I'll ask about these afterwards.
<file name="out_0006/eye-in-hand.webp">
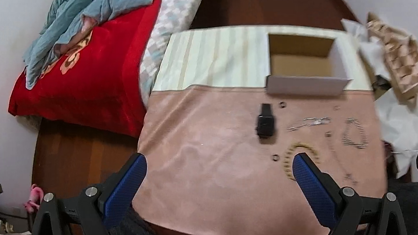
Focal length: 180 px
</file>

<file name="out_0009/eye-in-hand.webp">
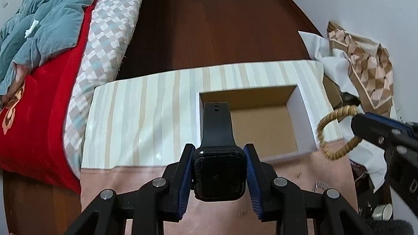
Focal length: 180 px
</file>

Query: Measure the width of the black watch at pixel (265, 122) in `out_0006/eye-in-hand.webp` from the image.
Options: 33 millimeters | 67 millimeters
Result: 33 millimeters
